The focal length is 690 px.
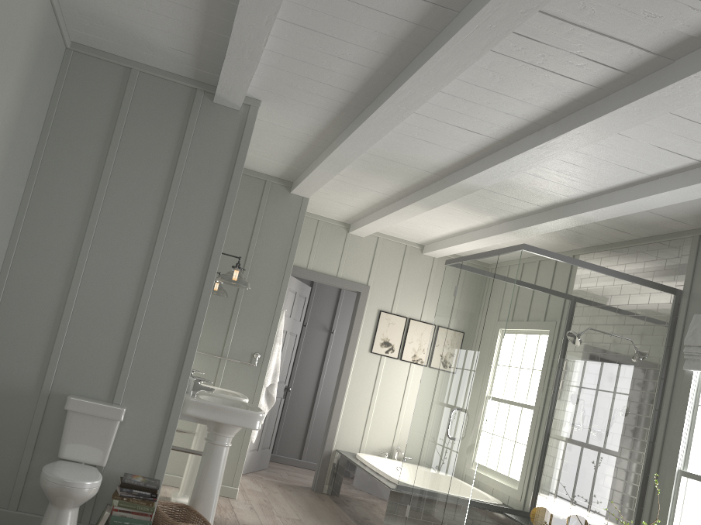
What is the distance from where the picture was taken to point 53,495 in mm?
3300

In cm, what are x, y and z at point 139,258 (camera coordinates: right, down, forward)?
(-124, -3, 398)

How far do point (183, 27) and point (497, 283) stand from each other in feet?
8.64

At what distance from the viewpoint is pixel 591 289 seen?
15.4ft

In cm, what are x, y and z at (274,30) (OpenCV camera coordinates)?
(-37, -111, 329)

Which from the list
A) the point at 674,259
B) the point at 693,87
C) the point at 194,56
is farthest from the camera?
the point at 674,259

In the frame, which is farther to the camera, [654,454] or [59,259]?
[654,454]

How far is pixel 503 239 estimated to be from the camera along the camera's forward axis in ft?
19.7

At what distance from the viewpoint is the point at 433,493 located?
4829 mm

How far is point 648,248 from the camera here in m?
5.29

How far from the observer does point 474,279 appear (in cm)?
513

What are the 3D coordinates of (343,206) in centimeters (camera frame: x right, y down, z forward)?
(-7, -53, 655)

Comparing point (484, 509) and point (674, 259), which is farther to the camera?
point (674, 259)

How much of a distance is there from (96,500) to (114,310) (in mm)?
1095

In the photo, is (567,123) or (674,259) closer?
(567,123)

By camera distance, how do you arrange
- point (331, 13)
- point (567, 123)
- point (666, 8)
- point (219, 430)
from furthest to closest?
point (219, 430) → point (567, 123) → point (331, 13) → point (666, 8)

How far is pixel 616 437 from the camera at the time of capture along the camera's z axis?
4649 millimetres

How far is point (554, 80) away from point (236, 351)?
3.62m

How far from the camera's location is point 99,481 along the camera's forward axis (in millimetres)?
3446

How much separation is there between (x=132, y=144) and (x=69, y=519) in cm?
213

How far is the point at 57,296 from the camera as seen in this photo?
3837 mm

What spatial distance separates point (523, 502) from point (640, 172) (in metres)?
2.16

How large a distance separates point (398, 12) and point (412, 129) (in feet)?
4.33
